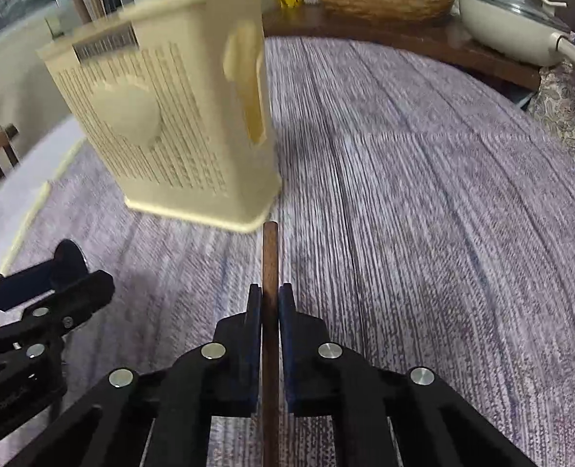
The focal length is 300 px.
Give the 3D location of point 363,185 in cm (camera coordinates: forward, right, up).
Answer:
(22.5, 5.9, 3.7)

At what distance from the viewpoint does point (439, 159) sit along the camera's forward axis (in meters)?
0.24

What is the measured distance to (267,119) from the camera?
18.6cm

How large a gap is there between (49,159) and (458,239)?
0.49 metres

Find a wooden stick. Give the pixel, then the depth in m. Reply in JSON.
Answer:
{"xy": [269, 273], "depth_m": 0.126}

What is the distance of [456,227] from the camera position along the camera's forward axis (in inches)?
7.54

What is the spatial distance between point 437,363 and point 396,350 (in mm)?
25

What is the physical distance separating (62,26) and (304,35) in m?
0.77

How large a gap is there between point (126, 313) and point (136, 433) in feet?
0.44

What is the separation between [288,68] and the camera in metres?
0.38

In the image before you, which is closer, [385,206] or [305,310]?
[305,310]

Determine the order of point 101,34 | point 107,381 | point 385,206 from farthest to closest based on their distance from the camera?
point 385,206 > point 101,34 > point 107,381

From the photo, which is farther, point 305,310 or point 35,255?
point 35,255

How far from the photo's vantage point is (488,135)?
0.834 ft

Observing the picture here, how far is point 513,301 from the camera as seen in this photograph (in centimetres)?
15.1

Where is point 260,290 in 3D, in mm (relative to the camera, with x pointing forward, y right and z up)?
(118, -11, -23)

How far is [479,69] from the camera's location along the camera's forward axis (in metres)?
0.45

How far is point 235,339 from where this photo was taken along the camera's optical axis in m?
0.09
